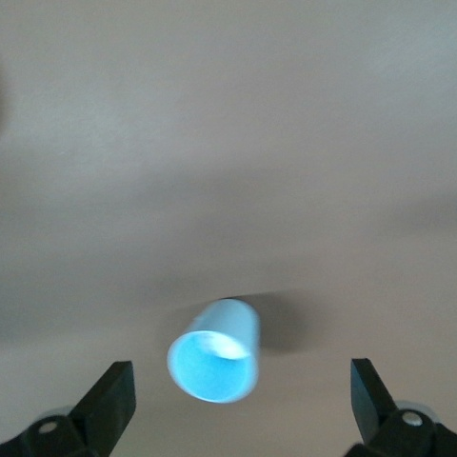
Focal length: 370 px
How far forward is the cup seen at x=215, y=365, measured from the fingertips along where the gripper points? Don't use digits. Eighteen centimetres
How far left or right of the fingertips is the cup seen at x=215, y=365? Don't use digits. Left: four centimetres
